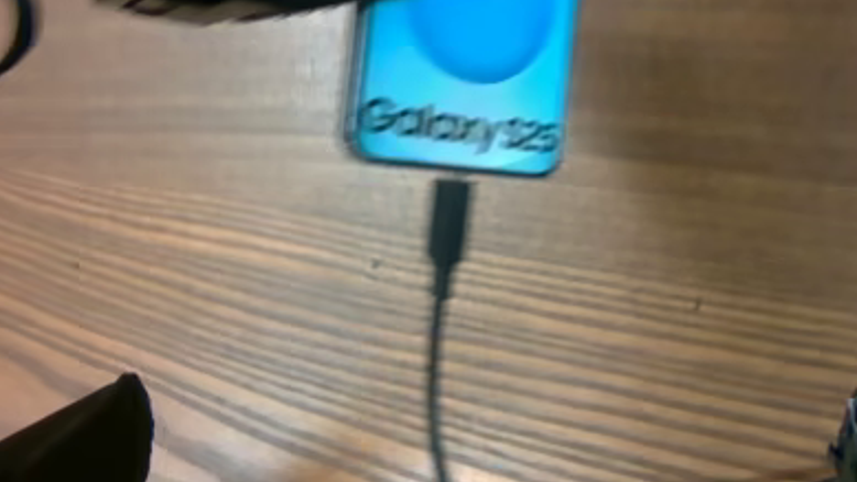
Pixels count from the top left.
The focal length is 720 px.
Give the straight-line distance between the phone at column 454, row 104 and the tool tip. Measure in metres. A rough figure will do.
Around 0.11 metres.
